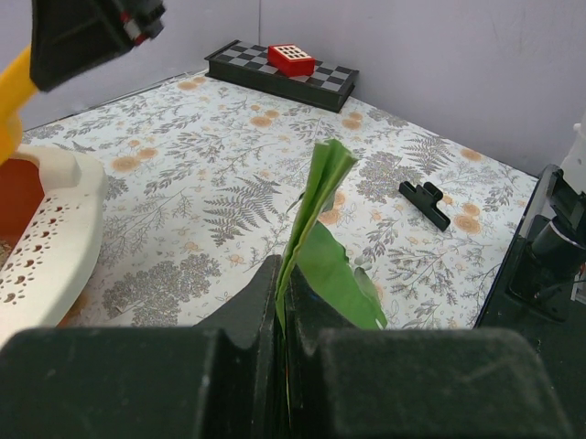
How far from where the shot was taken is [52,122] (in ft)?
2.093

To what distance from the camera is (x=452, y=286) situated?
45.2 centimetres

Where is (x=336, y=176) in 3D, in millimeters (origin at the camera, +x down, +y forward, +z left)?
(-12, 92, -13)

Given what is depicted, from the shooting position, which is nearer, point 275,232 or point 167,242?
point 167,242

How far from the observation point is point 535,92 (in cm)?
64.7

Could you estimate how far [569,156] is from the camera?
0.403 m

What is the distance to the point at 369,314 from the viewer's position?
0.195 meters

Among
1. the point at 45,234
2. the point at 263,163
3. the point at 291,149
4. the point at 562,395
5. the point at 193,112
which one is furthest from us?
the point at 193,112

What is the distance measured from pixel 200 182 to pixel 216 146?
100 mm

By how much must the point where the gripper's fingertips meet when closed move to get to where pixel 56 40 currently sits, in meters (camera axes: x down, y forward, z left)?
(-0.139, 0.086, 0.151)

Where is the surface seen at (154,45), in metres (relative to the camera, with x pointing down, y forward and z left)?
(-0.367, 0.734, 0.271)

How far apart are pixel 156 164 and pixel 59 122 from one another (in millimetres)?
217

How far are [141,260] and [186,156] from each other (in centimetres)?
21.8

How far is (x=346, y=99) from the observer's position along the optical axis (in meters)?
0.799

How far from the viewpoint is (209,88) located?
764mm

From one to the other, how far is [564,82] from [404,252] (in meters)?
0.450

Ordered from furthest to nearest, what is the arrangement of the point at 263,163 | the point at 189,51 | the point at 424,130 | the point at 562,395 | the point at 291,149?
the point at 189,51 > the point at 424,130 > the point at 291,149 > the point at 263,163 > the point at 562,395

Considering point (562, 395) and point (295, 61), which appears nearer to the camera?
point (562, 395)

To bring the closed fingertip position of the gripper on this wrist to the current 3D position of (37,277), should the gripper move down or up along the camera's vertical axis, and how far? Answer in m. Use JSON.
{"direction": "down", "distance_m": 0.023}

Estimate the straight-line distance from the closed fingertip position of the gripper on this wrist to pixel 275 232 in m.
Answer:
0.334

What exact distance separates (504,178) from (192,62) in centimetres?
70.7

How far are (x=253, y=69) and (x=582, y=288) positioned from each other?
690 mm

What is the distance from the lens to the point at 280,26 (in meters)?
0.895

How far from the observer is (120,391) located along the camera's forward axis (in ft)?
0.097

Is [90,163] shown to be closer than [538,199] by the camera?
Yes

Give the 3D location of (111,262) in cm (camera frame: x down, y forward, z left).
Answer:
(4.6, 41.9, 20.5)

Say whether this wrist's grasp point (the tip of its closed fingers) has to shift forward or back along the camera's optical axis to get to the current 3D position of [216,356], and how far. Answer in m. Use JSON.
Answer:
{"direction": "back", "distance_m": 0.117}
